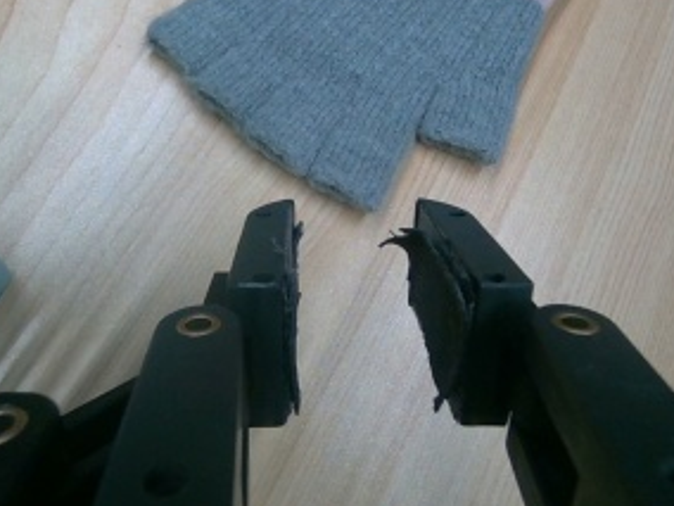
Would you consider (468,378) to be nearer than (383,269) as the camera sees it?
Yes

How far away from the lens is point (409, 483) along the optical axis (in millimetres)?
146

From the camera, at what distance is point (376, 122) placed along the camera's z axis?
167 millimetres

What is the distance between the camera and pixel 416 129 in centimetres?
17.2

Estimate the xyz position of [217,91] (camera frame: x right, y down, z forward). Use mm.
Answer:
(-37, -50, 158)

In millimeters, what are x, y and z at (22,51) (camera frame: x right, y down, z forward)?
(-98, -63, 156)

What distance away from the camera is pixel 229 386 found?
0.207 feet

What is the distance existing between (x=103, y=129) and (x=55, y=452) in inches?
4.73

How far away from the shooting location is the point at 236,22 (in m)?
0.167

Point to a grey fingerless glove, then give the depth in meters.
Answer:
(357, 65), 0.171 meters

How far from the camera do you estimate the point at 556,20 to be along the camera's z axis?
0.208 meters

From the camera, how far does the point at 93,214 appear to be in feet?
0.484

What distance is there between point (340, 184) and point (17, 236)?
9.3 centimetres

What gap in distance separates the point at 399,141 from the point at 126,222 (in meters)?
0.088

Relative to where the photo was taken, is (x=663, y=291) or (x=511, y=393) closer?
(x=511, y=393)

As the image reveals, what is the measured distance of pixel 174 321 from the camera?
75 mm

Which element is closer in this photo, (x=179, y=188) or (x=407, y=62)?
(x=179, y=188)

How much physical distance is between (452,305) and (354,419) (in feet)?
0.242
